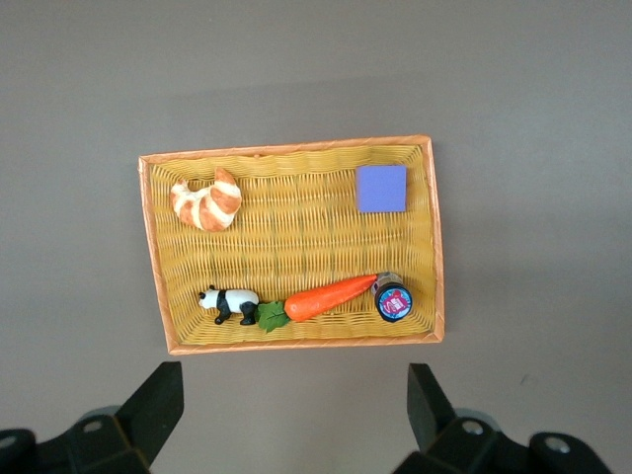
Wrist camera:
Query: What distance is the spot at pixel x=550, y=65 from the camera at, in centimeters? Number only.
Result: 54.5
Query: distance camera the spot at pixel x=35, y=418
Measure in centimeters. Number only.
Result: 64.5
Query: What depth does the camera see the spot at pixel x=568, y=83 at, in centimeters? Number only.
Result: 54.7
